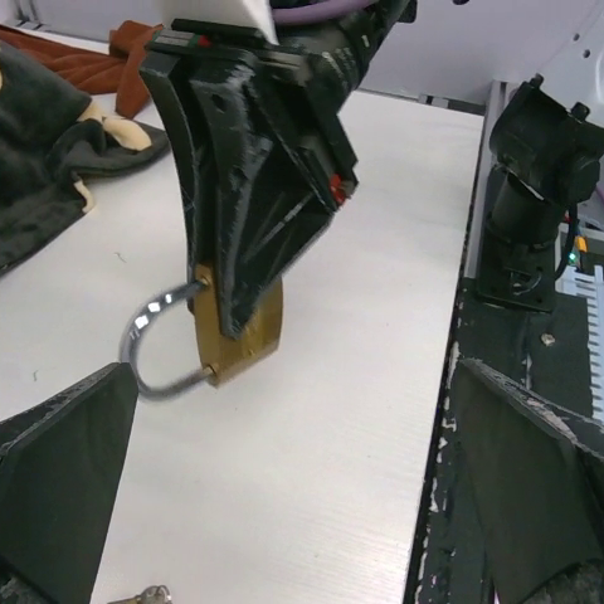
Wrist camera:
Sideways, where's the large brass padlock at pixel <228, 355> compared to the fingertips?
Answer:
36 mm to the left
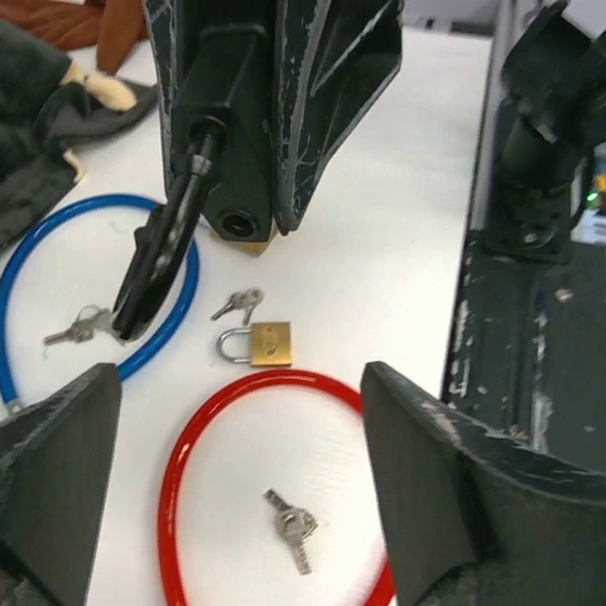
Sideways, where's the padlock at pixel <268, 333> compared to the fingertips?
Answer:
19 mm to the right
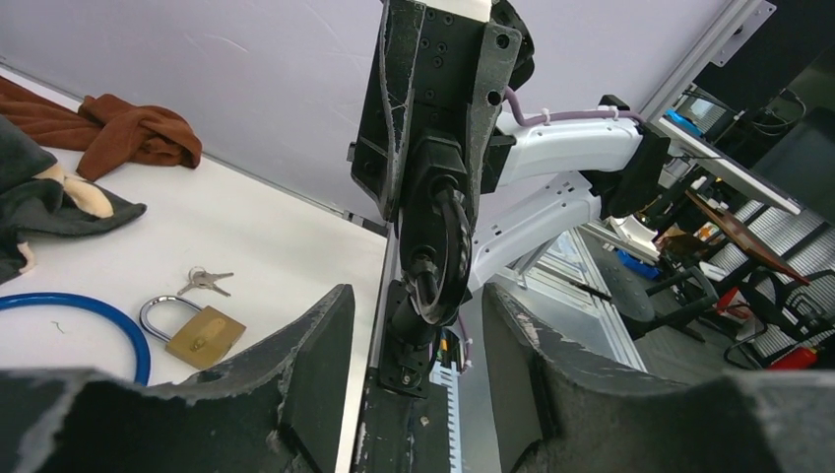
Sideways, where's the padlock at pixel <201, 344> compared to the fingertips?
Answer:
228 mm to the left
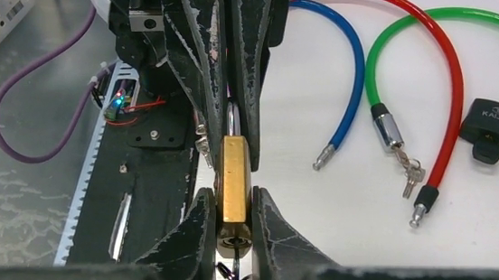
Sideways, where's the key at pixel <414, 172> compared to the fingertips?
Answer:
185 mm to the right
